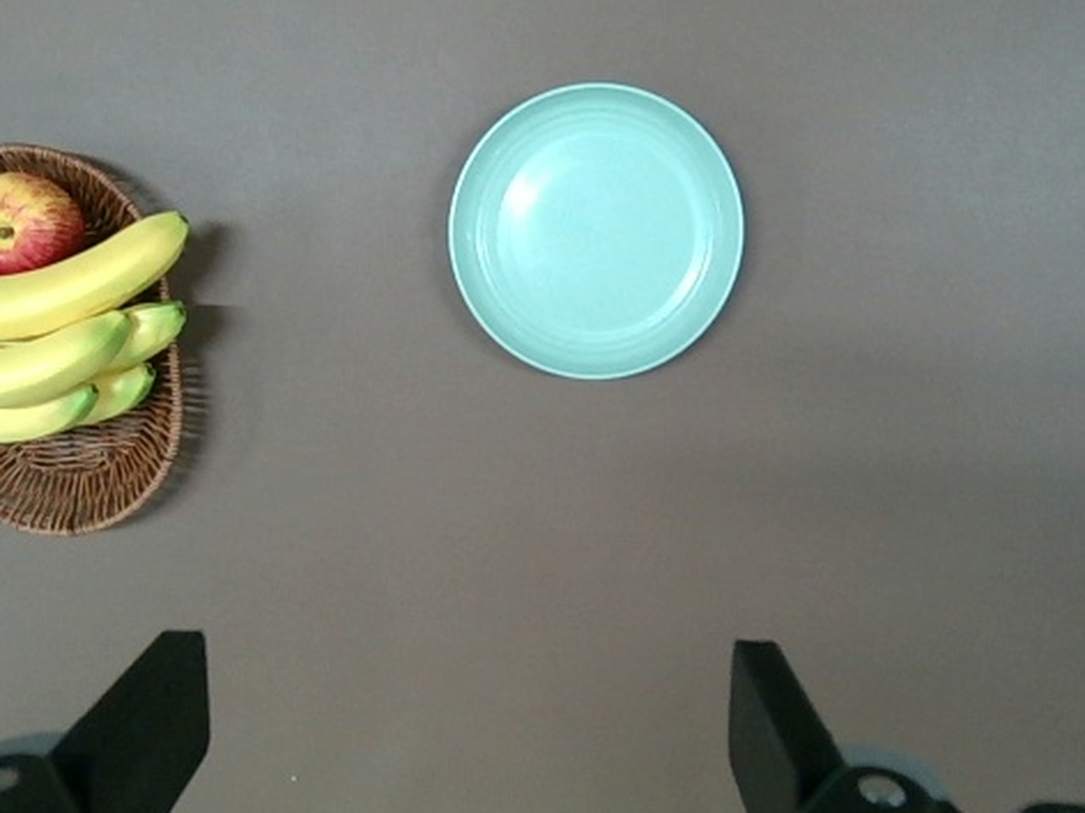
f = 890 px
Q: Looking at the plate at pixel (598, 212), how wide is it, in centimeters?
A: Best guess: 19.9 centimeters.
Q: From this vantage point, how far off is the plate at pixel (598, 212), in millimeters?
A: Maybe 620 millimeters.
